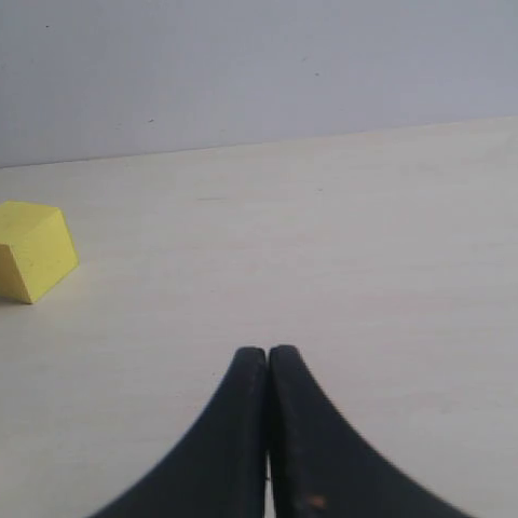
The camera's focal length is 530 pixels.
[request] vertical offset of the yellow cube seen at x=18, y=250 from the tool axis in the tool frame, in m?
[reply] 0.08 meters down.
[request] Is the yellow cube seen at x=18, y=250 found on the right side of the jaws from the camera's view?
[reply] Nope.
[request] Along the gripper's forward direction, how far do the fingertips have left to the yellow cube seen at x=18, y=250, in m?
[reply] Approx. 0.29 meters.
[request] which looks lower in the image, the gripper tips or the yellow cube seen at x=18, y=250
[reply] The gripper tips.
